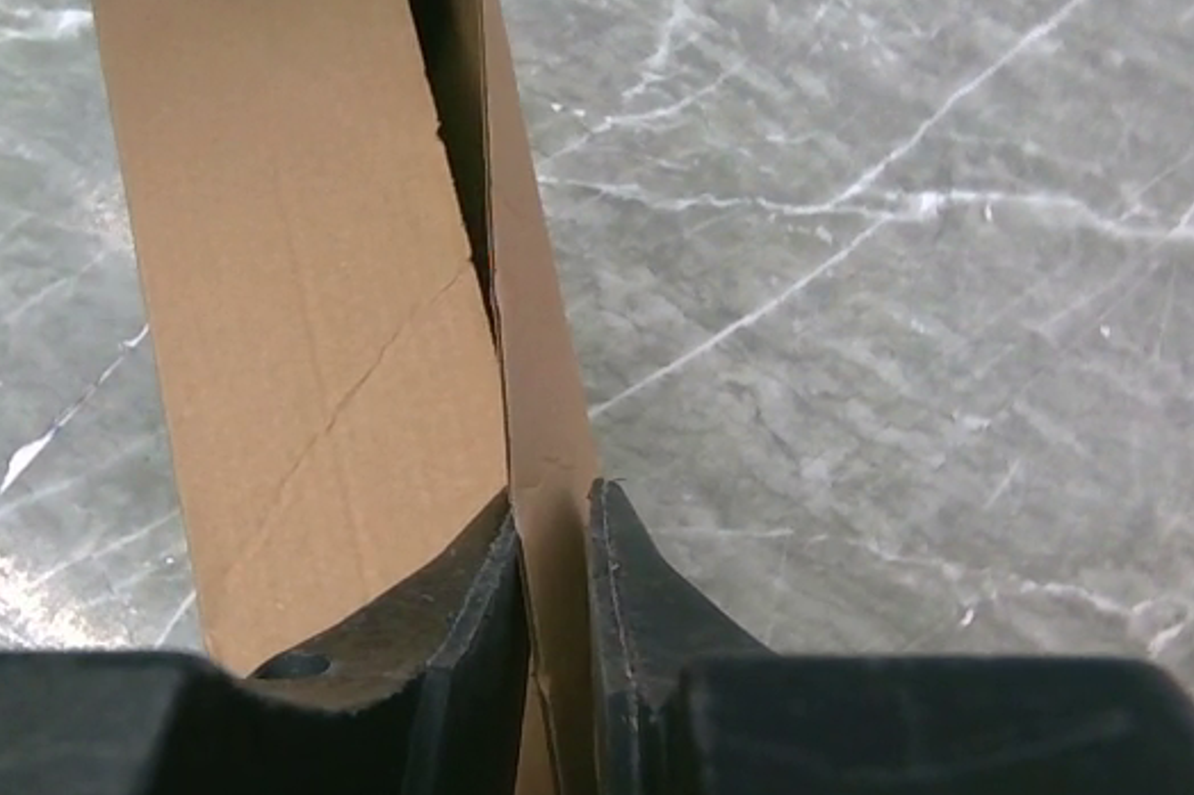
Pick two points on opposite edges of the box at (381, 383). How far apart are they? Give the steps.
Physical span ≈ 7.2 cm
Edge pixels: (168, 422), (570, 350)
Span in pixels = sqrt((570 - 168)^2 + (422 - 350)^2) = 408 px
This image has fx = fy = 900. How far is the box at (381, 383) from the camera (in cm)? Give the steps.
Distance = focal length * physical span / span in pixels = 900 * 7.2 / 408 = 15.9 cm
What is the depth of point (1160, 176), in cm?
43.9
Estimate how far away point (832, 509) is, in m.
0.374
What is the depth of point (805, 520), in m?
0.371
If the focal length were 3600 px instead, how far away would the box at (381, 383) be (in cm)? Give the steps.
Distance = focal length * physical span / span in pixels = 3600 * 7.2 / 408 = 63.5 cm
